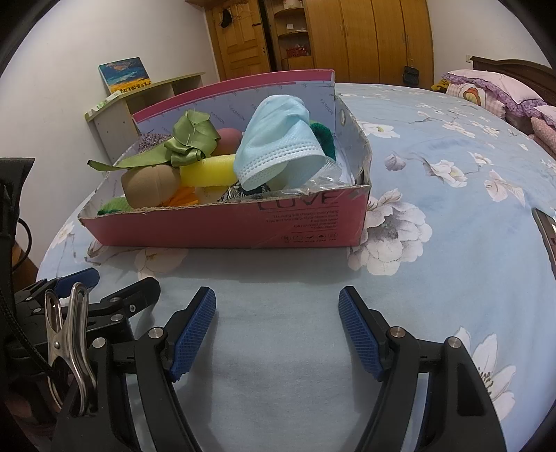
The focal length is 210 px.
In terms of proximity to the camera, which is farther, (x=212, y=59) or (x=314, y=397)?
(x=212, y=59)

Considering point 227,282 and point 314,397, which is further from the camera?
point 227,282

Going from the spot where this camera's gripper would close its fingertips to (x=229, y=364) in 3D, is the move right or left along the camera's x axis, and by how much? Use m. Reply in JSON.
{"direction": "left", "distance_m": 0.028}

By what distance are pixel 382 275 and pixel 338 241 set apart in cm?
3.7

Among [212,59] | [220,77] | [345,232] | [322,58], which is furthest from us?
[220,77]

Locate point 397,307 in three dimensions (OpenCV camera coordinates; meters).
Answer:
(0.069, 0.043, 0.105)

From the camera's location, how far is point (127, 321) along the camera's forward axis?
0.257 ft

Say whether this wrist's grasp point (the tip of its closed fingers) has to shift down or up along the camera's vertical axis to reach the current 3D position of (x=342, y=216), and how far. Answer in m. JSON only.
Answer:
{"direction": "up", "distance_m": 0.046}

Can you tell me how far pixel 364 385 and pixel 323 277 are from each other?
0.071 metres

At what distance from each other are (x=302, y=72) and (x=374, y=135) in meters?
0.131

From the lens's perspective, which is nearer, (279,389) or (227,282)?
(279,389)

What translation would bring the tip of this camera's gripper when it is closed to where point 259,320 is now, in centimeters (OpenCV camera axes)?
(-1.2, 1.4, -1.2)

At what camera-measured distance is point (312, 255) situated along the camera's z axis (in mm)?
144

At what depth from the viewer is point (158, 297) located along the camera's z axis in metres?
0.134

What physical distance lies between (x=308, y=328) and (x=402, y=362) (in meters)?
0.062

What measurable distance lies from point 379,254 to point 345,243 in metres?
0.025

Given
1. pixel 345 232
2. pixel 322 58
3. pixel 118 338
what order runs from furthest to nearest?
pixel 322 58, pixel 345 232, pixel 118 338

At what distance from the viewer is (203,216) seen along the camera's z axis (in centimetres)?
12.7

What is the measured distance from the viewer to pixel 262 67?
231.2 centimetres

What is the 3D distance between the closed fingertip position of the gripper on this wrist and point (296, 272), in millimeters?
17

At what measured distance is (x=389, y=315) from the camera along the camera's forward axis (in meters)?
0.103

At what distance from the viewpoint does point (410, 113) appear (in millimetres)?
398

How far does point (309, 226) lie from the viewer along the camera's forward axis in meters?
0.128

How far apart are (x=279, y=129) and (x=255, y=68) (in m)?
3.193

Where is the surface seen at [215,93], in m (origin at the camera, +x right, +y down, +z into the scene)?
(-0.074, -0.165, 0.205)

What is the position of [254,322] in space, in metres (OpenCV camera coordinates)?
(-0.014, 0.051, 0.116)

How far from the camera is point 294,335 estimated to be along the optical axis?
0.354 ft
